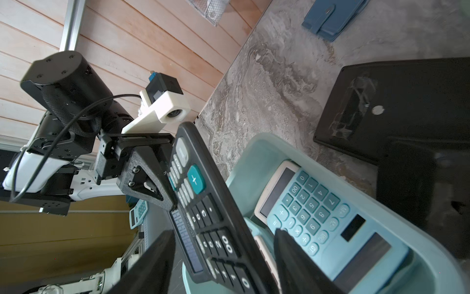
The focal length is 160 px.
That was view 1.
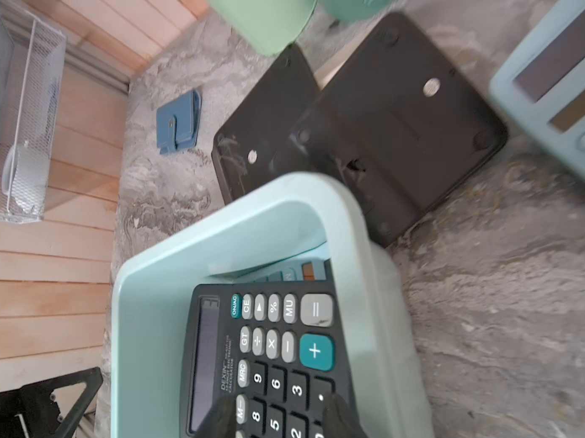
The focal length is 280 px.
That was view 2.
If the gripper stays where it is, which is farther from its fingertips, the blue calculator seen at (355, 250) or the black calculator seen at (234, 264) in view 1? the blue calculator
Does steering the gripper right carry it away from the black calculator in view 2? yes
